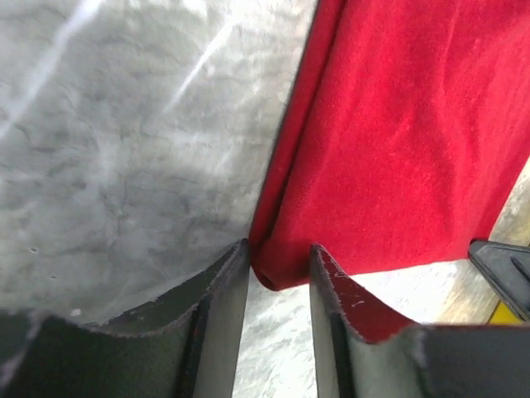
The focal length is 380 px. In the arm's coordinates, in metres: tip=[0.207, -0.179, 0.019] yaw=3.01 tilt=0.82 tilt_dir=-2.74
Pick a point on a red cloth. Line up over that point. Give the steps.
Red cloth: pixel (433, 76)
Going straight down, the gripper lands at: (271, 246)
Offset right in the picture ≈ 0.085 m
Offset up in the picture ≈ 0.059 m
Picture right, in the arm's axes = (cos(yaw), sin(yaw)) = (cos(3.01), sin(3.01)) = (-0.991, 0.131)
Picture up, in the arm's axes = (-sin(yaw), cos(yaw)) = (-0.131, -0.991)
Move = offset right * picture right + offset up * picture up = 0.085 * (-0.991, 0.131) + 0.059 * (-0.131, -0.991) = (-0.092, -0.047) m
New position = tip + move = (0.207, -0.179) + (-0.092, -0.047) = (0.115, -0.226) m
Length of the move = sqrt((-0.092)^2 + (-0.047)^2) = 0.103 m
Lined up to begin with (within 0.02 m)? 0.103 >= 0.02, so no
